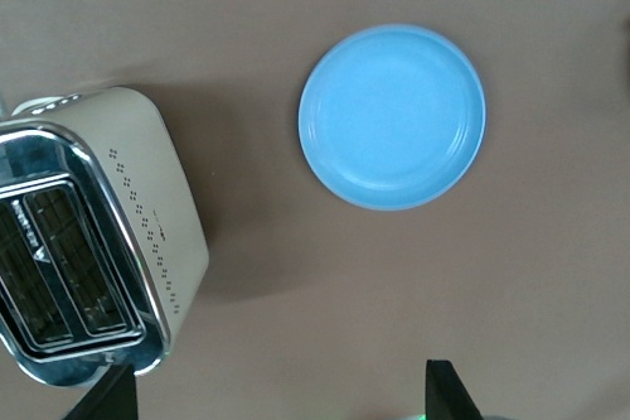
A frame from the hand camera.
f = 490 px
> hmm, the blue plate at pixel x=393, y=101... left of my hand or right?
right
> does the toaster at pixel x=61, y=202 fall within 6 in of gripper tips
no
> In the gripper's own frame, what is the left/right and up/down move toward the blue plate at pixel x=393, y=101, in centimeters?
9 cm to the right; 12 cm up
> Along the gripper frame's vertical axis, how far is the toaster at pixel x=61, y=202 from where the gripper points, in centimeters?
3 cm up
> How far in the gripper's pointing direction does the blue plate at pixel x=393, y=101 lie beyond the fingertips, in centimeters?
38 cm
